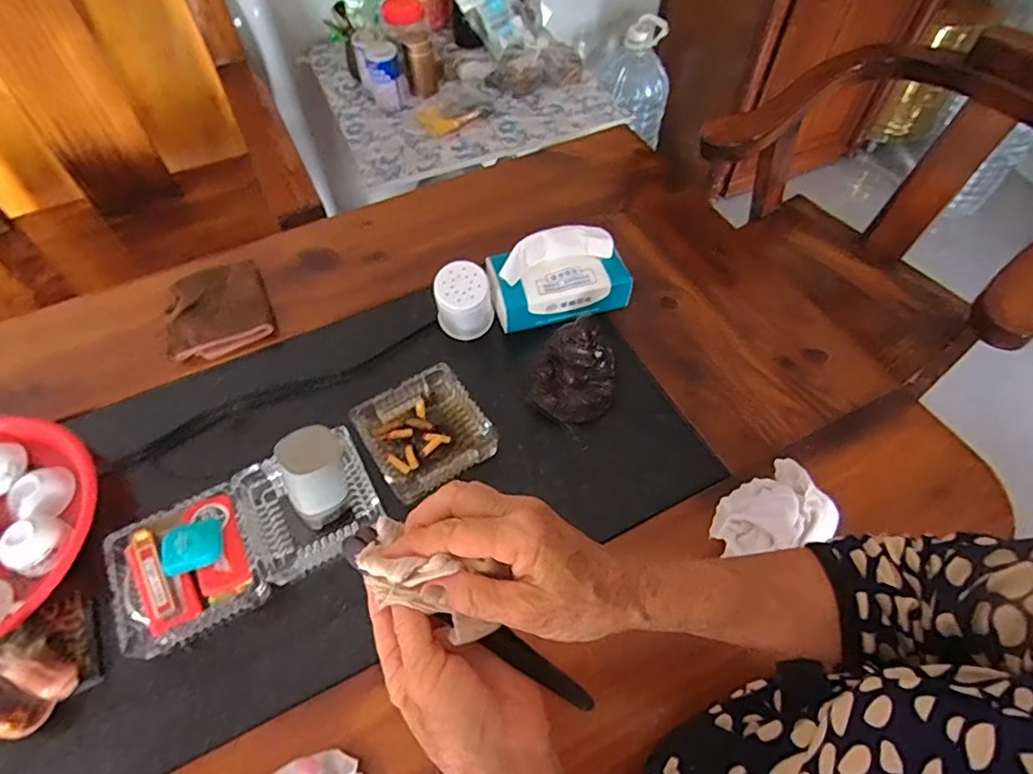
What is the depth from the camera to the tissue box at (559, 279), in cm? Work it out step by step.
Edge pixels: (493, 302), (630, 271)
Actual span across the line of sight ~ 17.0 cm
Apparent span = sqrt((630 - 493)**2 + (302 - 271)**2) = 140 px
Focal length ~ 570 px
Depth = focal length * actual span / apparent span = 570 * 17.0 / 140 = 69.2 cm
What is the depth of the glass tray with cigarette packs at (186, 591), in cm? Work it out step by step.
Edge pixels: (109, 589), (254, 524)
Actual span across the line of sight ~ 14.8 cm
Apparent span = sqrt((254 - 109)**2 + (589 - 524)**2) = 159 px
Depth = focal length * actual span / apparent span = 570 * 14.8 / 159 = 53.1 cm
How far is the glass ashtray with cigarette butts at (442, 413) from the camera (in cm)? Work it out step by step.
Edge pixels: (375, 465), (477, 403)
Actual span across the line of sight ~ 12.8 cm
Apparent span = sqrt((477 - 375)**2 + (465 - 403)**2) = 119 px
Depth = focal length * actual span / apparent span = 570 * 12.8 / 119 = 61.3 cm
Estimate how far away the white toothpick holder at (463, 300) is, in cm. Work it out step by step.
Edge pixels: (463, 260), (463, 341)
Actual span across the line of sight ~ 9.7 cm
Apparent span = 341 - 260 = 81 px
Depth = focal length * actual span / apparent span = 570 * 9.7 / 81 = 68.3 cm
